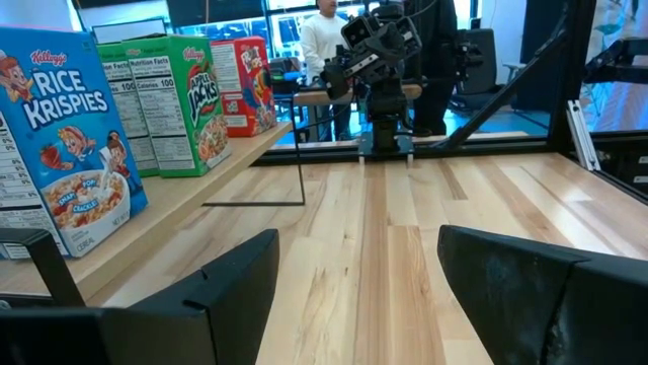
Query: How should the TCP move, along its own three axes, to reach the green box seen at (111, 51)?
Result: You'd move 19.2 centimetres left, 6.9 centimetres up and 19.8 centimetres forward.
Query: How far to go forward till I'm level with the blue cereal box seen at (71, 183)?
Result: 7.7 centimetres.
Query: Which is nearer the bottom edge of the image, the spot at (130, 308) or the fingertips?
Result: The spot at (130, 308) is closer to the bottom edge than the fingertips.
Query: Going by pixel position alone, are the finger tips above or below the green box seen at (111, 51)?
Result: In the frame, the finger tips are below the green box seen at (111, 51).
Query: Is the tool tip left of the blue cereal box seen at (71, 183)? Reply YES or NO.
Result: NO
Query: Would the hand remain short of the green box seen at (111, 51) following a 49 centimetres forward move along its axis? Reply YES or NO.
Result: NO
